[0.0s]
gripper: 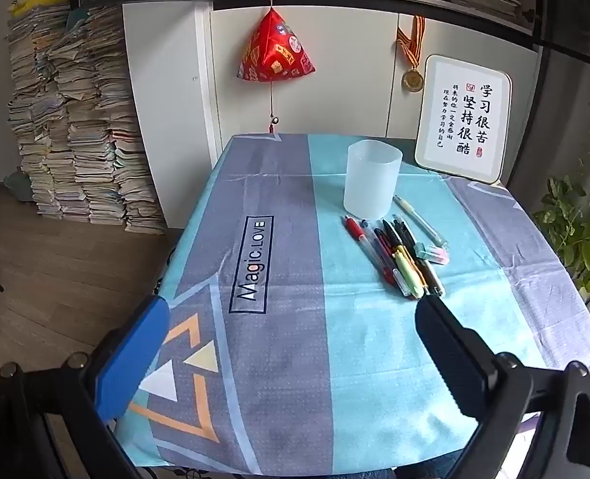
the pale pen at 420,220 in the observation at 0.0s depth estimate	41.1 cm
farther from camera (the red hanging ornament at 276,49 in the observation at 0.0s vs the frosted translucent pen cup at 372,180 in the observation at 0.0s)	The red hanging ornament
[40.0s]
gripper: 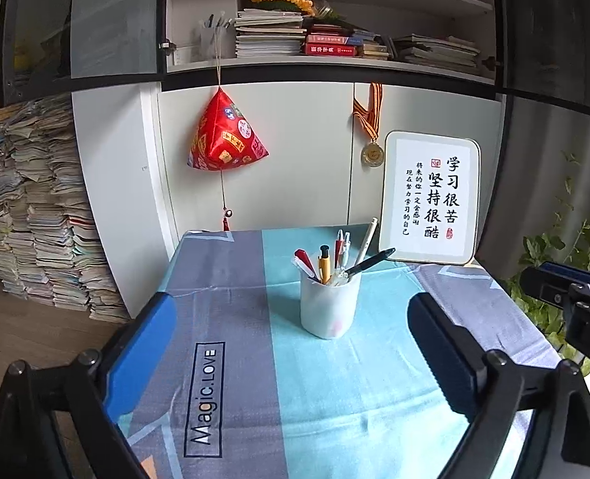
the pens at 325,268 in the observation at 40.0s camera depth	33.0 cm
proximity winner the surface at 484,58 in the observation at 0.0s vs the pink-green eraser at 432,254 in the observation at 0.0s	The pink-green eraser at 432,254 in the observation at 0.0s
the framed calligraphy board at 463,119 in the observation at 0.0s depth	48.1 cm
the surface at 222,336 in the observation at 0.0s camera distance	28.2 cm
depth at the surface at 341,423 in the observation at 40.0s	26.7 cm
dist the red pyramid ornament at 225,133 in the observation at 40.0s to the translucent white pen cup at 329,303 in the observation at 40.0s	44.6 cm
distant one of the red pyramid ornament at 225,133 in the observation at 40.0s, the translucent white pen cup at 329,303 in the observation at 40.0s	The red pyramid ornament
